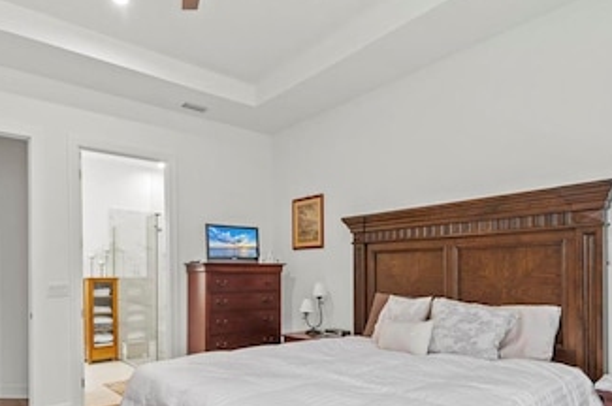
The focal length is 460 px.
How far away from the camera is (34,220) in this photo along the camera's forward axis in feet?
13.1

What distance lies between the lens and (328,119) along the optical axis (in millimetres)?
4884

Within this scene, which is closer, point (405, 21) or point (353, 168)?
point (405, 21)

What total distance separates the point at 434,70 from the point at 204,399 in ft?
10.1

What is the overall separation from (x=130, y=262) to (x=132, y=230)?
0.47 meters

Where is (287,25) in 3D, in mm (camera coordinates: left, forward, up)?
(127, 3715, 1292)

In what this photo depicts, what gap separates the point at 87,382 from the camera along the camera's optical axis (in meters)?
5.08

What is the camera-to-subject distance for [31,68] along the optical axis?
3973 millimetres

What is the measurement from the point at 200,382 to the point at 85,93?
10.6 feet

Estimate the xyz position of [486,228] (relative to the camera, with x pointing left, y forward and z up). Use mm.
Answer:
(-1272, 3200, -199)

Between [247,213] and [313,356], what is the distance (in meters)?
2.80

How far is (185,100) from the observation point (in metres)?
4.62

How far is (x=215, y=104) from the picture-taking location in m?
4.71

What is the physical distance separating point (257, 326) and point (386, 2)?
307cm

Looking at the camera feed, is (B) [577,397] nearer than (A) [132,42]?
Yes

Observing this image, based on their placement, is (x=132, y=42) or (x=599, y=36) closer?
(x=599, y=36)

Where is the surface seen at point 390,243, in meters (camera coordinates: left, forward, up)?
(-0.73, 3.90, -0.37)

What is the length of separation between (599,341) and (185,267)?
12.0 ft

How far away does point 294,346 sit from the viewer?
3.09 m

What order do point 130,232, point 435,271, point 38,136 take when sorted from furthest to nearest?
1. point 130,232
2. point 38,136
3. point 435,271

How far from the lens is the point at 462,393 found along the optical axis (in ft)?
6.15

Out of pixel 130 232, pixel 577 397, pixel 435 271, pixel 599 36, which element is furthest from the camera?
pixel 130 232

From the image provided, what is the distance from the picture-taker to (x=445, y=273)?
11.1 ft
